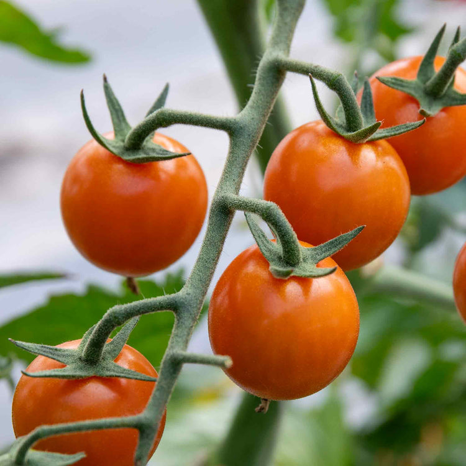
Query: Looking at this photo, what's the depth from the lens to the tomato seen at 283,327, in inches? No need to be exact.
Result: 7 inches.
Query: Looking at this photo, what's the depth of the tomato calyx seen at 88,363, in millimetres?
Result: 188 millimetres.
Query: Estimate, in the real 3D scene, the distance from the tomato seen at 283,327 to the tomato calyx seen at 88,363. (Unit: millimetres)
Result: 38 millimetres.
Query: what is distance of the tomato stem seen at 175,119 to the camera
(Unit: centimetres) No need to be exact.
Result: 19 centimetres.
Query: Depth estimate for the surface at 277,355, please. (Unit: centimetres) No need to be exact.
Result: 18 centimetres.
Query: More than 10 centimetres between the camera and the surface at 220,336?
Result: Yes.
